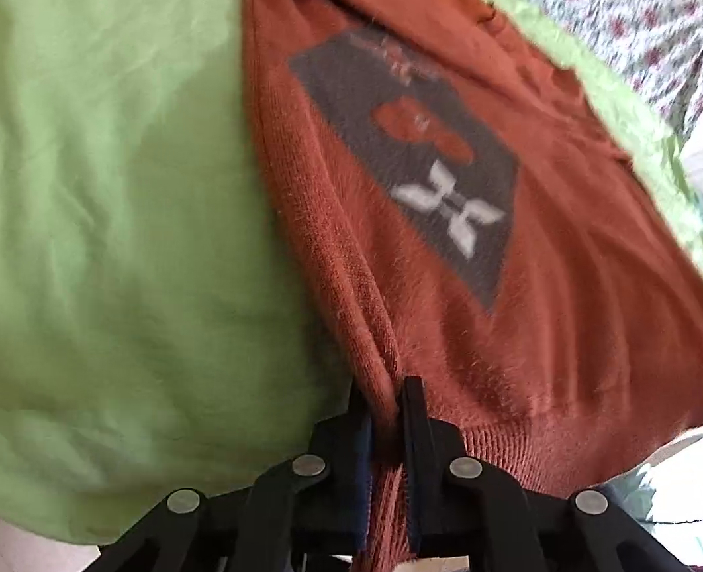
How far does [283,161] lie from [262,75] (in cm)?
5.5

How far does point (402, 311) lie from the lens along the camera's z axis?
0.152m

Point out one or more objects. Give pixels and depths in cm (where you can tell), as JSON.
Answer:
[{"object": "small rust-orange knitted sweater", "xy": [449, 156], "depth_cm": 21.8}, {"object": "green sheet", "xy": [65, 136]}]

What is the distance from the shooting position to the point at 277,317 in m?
0.132

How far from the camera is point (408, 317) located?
153 millimetres

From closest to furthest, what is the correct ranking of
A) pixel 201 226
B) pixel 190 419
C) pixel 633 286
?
pixel 190 419 → pixel 201 226 → pixel 633 286

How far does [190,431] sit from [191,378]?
0.63 inches

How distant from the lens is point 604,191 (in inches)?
12.28

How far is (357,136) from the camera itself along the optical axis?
0.619 ft

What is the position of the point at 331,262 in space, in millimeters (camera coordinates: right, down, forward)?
(-6, -7, 122)

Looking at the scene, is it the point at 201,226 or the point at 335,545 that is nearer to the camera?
the point at 335,545

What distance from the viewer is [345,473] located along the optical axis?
0.079 meters

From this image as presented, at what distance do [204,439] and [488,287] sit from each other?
136 mm

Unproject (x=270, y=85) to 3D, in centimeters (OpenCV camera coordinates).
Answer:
(-3.5, -8.2, 15.2)

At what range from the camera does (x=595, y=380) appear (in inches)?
7.61

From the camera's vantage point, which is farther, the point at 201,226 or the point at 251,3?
the point at 251,3

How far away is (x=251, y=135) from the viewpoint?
0.148 meters

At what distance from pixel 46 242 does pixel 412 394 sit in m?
0.121
